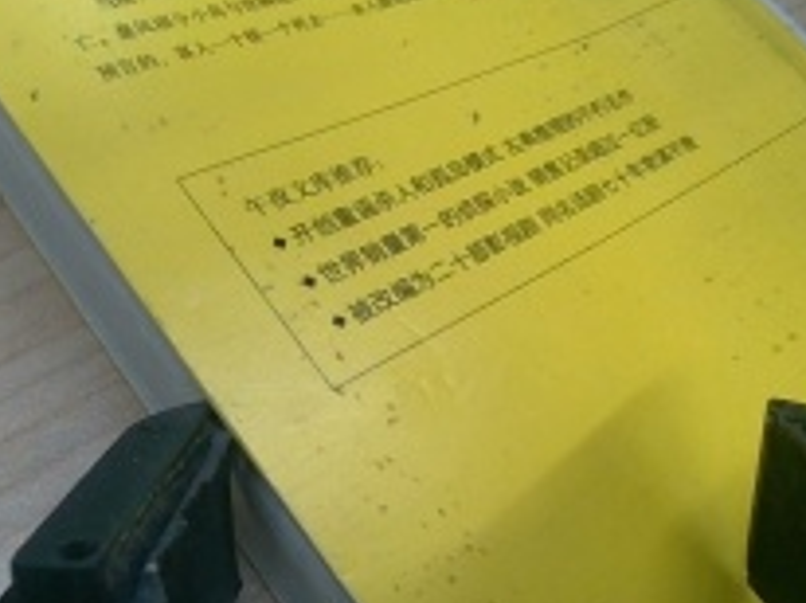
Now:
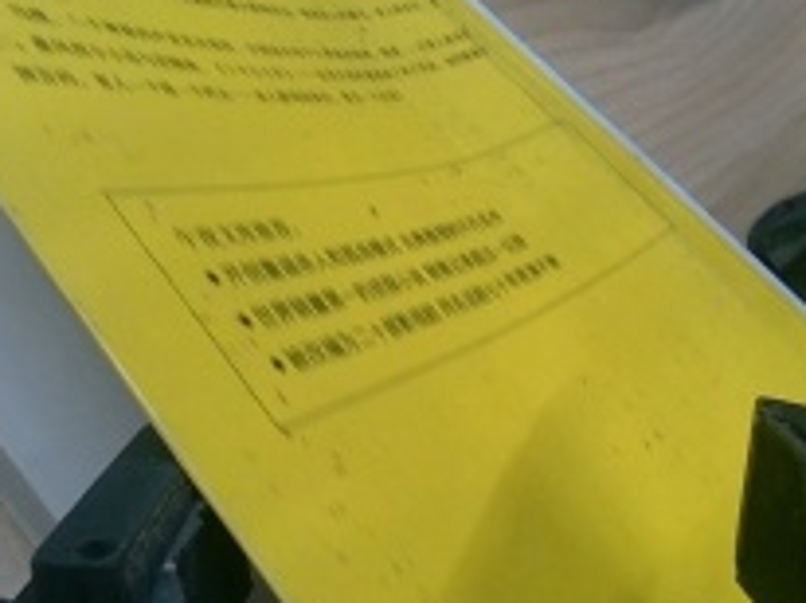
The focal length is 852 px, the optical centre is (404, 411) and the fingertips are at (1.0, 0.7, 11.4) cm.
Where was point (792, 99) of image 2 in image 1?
out of view
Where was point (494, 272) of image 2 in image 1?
[615, 163]
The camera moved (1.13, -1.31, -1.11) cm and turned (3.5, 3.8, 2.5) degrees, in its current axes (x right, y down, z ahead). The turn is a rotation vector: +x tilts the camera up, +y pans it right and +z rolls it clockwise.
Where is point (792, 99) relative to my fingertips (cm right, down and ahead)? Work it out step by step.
In image 1: out of view, so can't triangulate
Estimated depth ~ 24.8 cm
Right of the camera = (x - centre x) * depth / focal length = (792 - 404) * 24.8 / 852 = 11.3 cm
Down from the camera = (y - centre y) * depth / focal length = (99 - 411) * 24.8 / 852 = -9.1 cm
From the fingertips = (right, down, depth) - fingertips = (11.3, -9.1, 24.8) - (1.0, 0.7, 11.4) = (10.3, -9.8, 13.4) cm
Between the fingers? no
